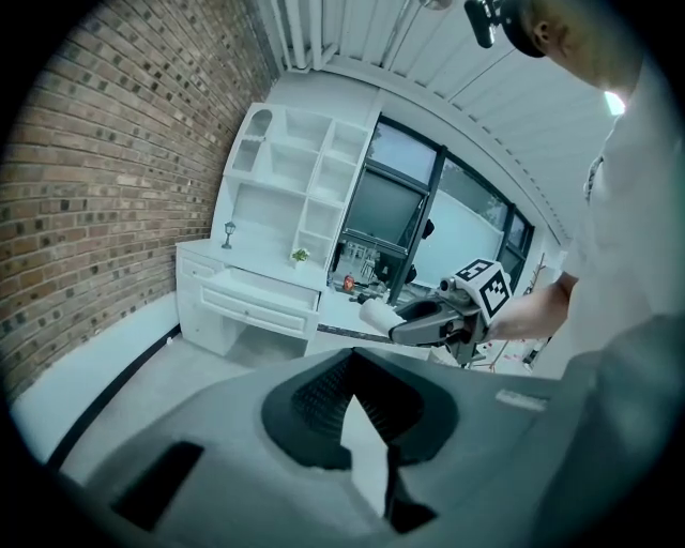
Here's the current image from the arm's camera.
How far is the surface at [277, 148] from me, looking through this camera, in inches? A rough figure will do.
40 inches
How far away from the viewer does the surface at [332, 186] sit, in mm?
1280 millimetres
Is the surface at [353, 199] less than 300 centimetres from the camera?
yep
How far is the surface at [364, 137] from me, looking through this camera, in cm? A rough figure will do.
105 centimetres
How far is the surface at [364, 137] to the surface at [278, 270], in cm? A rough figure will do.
119 centimetres
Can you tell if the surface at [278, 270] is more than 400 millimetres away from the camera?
yep
